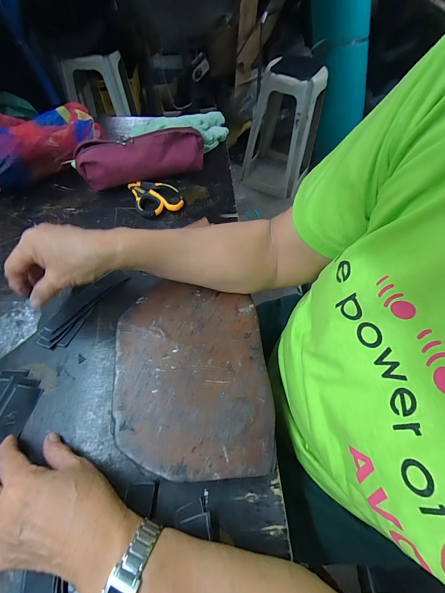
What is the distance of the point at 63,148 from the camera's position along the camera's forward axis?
0.472m

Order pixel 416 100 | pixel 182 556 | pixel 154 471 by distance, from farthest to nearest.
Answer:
pixel 154 471, pixel 182 556, pixel 416 100

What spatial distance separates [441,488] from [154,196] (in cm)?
49.4

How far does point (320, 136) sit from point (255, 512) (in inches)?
68.27

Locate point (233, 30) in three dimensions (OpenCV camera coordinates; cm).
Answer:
(4.9, -131.1, 135.7)

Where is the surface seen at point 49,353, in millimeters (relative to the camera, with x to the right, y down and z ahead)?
(-217, 71, 330)

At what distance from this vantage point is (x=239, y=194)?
1585mm

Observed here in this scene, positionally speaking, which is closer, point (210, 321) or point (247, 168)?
point (210, 321)

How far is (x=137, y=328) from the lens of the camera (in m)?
0.332

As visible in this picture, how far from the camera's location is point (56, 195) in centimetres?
48.2

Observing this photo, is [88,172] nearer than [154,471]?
No

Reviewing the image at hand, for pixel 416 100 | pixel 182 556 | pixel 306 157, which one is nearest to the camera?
pixel 416 100

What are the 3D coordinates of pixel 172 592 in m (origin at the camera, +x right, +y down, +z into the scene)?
(-0.035, 0.206, 0.183)

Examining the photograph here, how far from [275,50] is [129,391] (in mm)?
1904

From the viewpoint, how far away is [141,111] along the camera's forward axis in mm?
2139

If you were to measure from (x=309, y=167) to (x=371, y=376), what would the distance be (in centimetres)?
167.2

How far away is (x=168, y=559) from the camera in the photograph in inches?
7.69

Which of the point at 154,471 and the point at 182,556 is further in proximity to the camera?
the point at 154,471

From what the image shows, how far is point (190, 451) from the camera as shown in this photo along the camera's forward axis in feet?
0.868

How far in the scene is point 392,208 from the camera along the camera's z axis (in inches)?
7.73

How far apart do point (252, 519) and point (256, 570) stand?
0.051m

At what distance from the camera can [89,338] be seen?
0.345 metres

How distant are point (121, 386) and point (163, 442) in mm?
76
